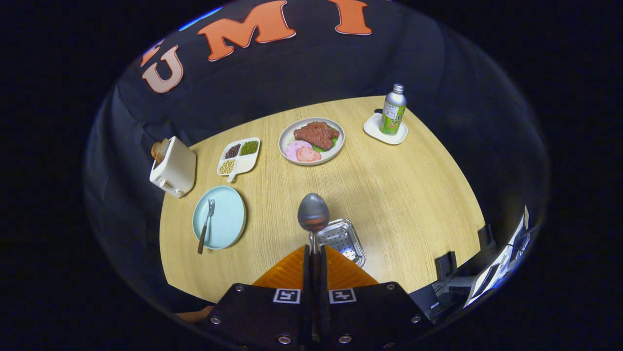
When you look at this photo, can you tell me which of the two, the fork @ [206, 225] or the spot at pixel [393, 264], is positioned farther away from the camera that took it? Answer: The fork @ [206, 225] is deeper.
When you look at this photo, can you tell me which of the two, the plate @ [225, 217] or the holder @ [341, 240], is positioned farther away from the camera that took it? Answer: The plate is deeper.
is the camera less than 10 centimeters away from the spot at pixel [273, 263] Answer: No
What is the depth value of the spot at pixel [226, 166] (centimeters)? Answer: About 48.5 centimeters.
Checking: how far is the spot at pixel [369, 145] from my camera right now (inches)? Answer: The depth is 17.7 inches.
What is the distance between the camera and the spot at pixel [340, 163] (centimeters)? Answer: Roughly 43.0 centimeters from the viewpoint.
